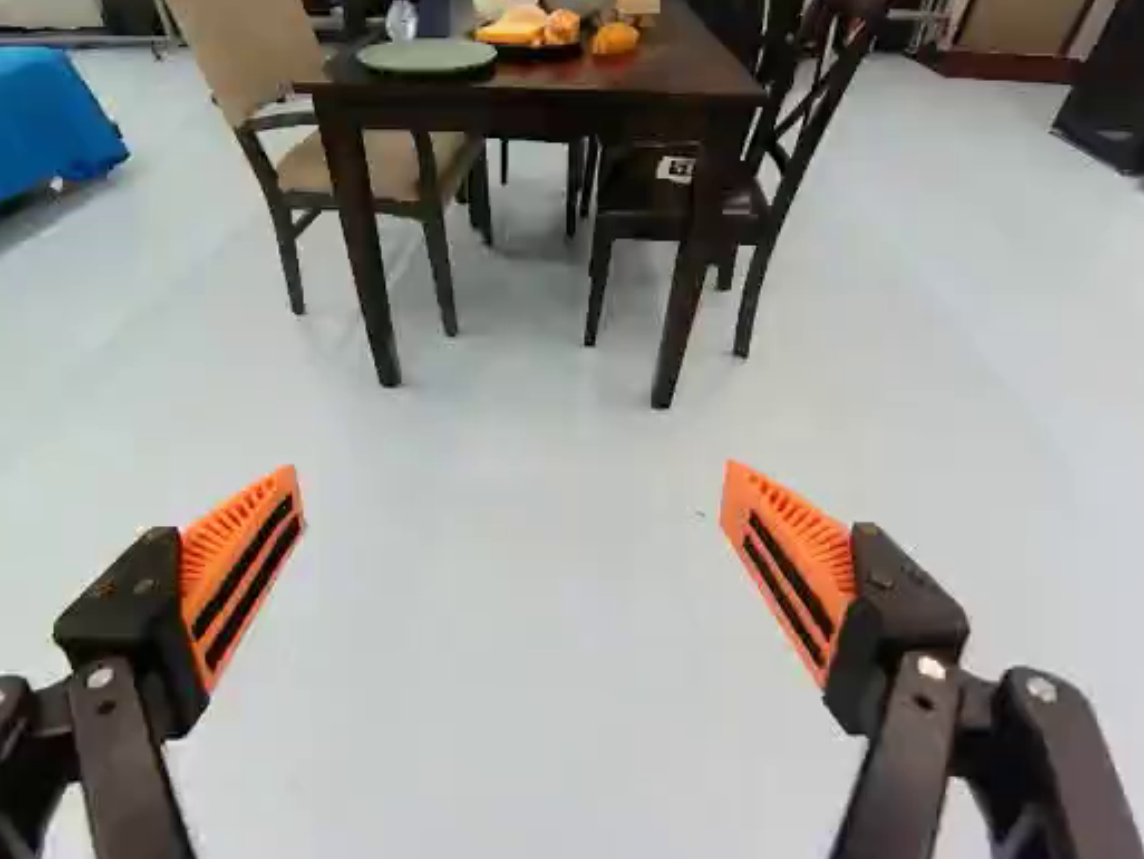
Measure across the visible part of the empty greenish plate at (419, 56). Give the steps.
Actual size: about 24.0 cm
Edges: (357, 56), (496, 56)
Size in the image = 496 - 357 = 139 px
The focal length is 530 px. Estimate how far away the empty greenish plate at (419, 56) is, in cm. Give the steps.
Depth = focal length * actual size / size in the image = 530 * 24.0 / 139 = 91.5 cm
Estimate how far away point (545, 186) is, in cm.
221.0
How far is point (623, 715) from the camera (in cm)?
79.4
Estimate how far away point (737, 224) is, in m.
1.146
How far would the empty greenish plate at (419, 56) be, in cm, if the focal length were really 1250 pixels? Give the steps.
Depth = focal length * actual size / size in the image = 1250 * 24.0 / 139 = 215.8 cm
